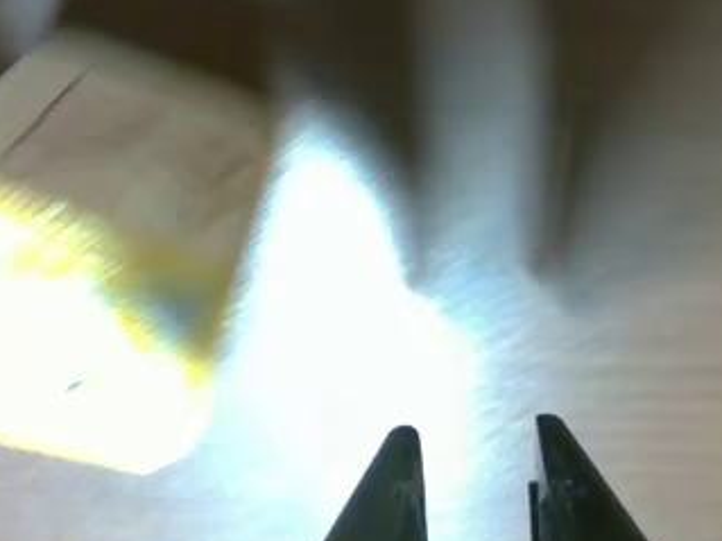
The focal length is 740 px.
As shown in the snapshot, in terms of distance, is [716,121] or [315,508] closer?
[716,121]

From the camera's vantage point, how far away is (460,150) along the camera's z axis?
93 mm

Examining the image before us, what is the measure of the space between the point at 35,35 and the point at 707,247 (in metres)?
0.09

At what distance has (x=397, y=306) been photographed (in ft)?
0.36

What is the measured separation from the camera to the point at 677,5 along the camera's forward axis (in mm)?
79

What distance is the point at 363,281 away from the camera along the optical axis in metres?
0.11

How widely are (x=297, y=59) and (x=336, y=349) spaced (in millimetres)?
47

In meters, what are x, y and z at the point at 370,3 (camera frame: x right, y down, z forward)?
(0.001, -0.030, 0.082)

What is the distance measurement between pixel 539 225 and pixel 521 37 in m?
0.03

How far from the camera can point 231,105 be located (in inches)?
3.54

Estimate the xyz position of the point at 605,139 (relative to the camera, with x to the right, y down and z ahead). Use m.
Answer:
(0.031, -0.017, 0.090)

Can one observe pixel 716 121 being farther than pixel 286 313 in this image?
No

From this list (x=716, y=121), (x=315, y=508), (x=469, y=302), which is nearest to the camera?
(x=716, y=121)

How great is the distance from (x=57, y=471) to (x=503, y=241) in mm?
89

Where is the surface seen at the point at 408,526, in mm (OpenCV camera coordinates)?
(5, 24, 71)

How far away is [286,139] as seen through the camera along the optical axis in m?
0.09

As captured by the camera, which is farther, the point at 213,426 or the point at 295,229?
the point at 213,426

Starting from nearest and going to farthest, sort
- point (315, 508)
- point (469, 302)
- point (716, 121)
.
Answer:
point (716, 121), point (469, 302), point (315, 508)

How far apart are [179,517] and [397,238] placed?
0.246ft

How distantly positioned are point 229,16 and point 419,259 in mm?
41

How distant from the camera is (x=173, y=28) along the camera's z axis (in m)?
0.09

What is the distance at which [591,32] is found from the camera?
8.2 cm

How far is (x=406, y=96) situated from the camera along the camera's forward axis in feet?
0.29
